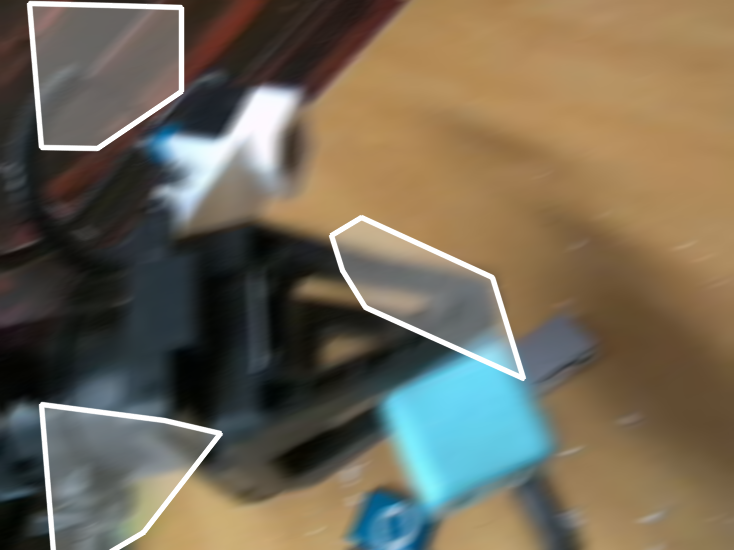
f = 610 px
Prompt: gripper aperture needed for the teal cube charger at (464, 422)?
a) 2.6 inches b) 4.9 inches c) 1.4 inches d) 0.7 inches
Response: c)

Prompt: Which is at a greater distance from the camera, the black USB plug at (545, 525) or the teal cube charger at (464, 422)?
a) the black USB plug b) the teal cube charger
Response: a)

